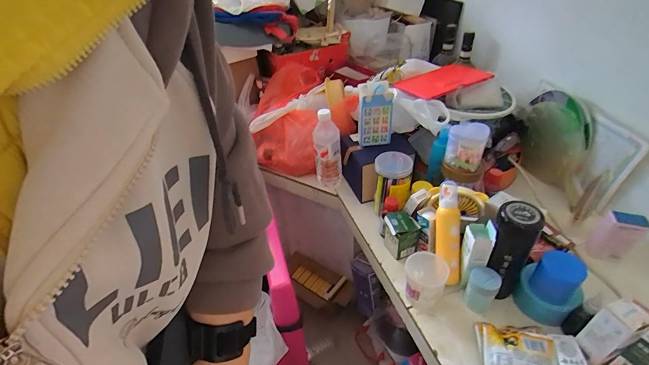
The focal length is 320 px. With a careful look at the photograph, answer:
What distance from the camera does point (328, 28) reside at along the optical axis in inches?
40.48

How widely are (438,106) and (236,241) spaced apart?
64.2 centimetres

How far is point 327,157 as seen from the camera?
2.757 ft

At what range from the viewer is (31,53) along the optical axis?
114 mm

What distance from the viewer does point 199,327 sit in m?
0.334

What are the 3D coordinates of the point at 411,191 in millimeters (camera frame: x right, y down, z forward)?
(207, 20, 769)

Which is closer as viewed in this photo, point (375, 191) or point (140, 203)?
point (140, 203)

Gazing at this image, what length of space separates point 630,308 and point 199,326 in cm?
58.5

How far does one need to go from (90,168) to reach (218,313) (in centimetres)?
23.2

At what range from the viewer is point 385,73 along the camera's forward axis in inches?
36.38

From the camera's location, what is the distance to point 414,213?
68.0 cm

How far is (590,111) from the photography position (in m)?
0.687

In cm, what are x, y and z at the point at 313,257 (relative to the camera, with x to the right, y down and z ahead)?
(-4.6, 30.0, 129.3)

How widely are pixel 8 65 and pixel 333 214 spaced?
3.315 ft

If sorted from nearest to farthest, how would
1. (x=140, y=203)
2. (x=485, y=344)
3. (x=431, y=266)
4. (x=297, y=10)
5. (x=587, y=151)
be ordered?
(x=140, y=203)
(x=485, y=344)
(x=431, y=266)
(x=587, y=151)
(x=297, y=10)

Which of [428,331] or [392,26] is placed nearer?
[428,331]

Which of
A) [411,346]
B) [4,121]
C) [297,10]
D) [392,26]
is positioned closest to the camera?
[4,121]

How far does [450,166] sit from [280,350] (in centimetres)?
54.8

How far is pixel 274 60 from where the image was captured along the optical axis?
1.019 metres

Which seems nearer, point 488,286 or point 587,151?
point 488,286

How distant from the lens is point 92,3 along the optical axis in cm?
12.1

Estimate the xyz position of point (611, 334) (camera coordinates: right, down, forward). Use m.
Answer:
(0.411, 0.218, 0.465)

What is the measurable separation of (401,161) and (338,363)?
76.6 cm
